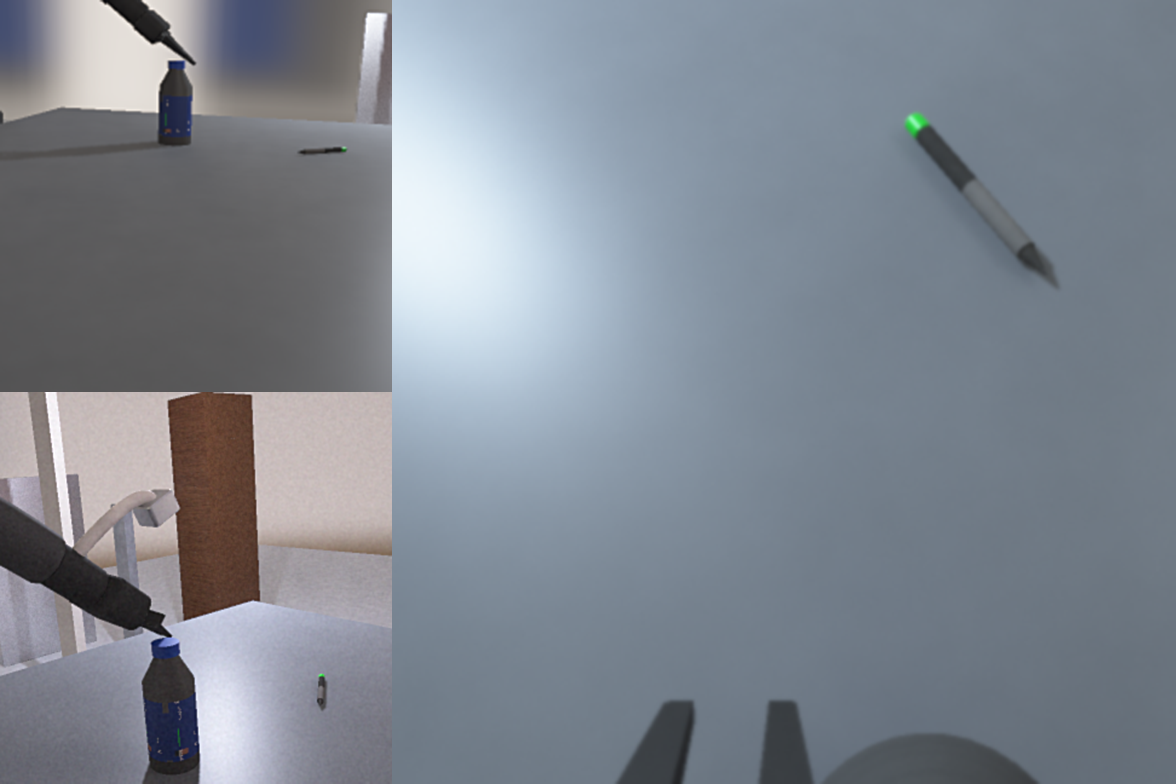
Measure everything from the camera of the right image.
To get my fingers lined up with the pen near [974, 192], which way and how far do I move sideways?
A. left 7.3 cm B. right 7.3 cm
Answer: B
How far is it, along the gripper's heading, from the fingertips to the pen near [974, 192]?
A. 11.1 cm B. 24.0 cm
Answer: B
